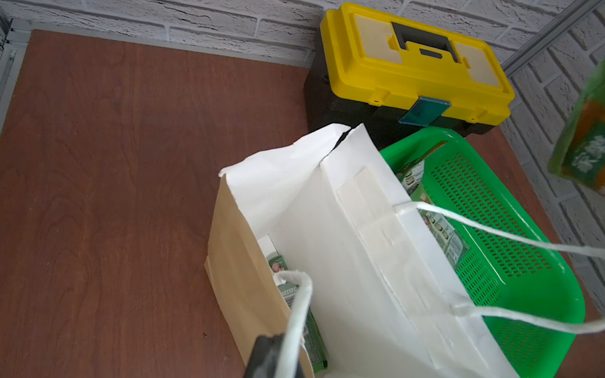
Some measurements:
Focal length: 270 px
pixel (145, 271) → pixel (259, 36) length (centimeters): 50
estimated depth of pixel (259, 36) (centimeters): 59
pixel (324, 359) range from camera (centimeters): 37
pixel (438, 322) or pixel (145, 271) farther away: pixel (145, 271)
pixel (453, 6) → pixel (66, 48) length (centimeters): 79
distance between pixel (438, 322) and pixel (321, 4) (centimeters): 57
pixel (66, 48)/pixel (321, 4) closer to camera: pixel (66, 48)
